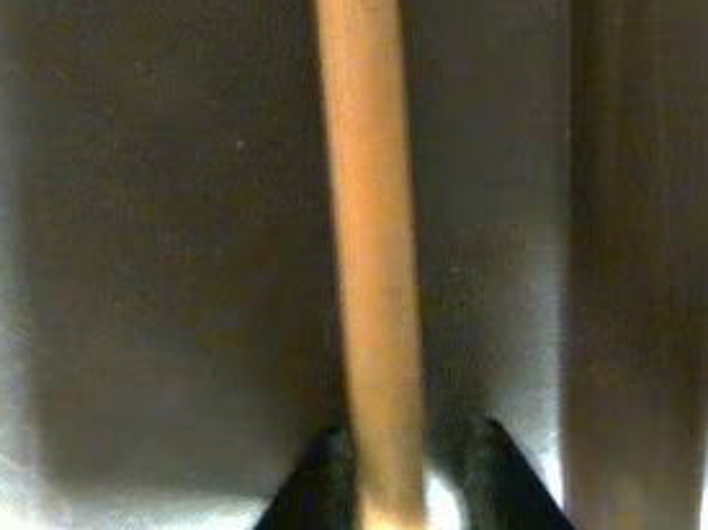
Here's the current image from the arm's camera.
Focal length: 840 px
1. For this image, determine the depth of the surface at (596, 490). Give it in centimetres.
9.9 cm
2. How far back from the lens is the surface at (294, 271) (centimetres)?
9.3 cm
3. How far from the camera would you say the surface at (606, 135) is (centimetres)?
8.7 cm
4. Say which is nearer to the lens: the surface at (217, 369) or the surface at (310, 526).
the surface at (310, 526)
